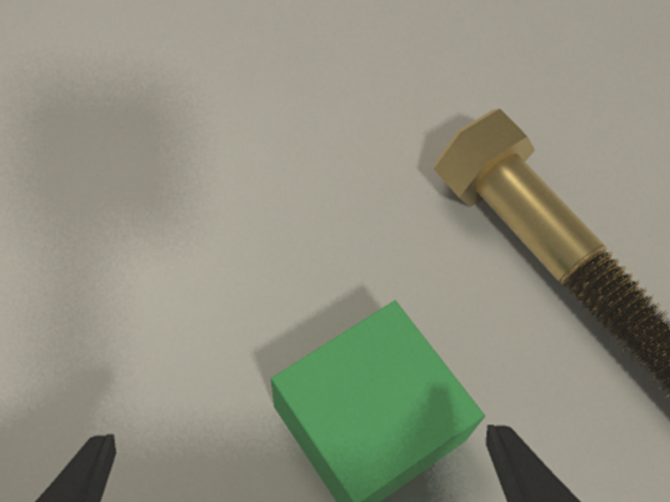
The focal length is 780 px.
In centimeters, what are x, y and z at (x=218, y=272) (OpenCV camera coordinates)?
(-3.4, 0.6, 22.3)

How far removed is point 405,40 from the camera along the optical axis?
0.265 m

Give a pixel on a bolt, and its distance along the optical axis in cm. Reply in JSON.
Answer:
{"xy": [583, 264], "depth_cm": 20.8}

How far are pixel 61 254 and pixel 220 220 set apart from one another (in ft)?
0.153

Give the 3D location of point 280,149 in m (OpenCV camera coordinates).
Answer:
(-0.017, -0.032, 0.243)

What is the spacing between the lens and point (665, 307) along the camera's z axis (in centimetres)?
22.3

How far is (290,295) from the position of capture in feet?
0.723

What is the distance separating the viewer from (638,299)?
8.01 inches

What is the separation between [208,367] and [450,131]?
0.106m

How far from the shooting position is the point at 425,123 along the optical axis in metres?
0.249

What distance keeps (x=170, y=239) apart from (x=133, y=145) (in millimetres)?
36

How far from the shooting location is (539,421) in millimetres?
207

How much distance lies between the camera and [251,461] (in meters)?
0.199

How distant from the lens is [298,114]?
24.9cm

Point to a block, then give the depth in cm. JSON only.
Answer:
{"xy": [374, 408], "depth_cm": 18.0}
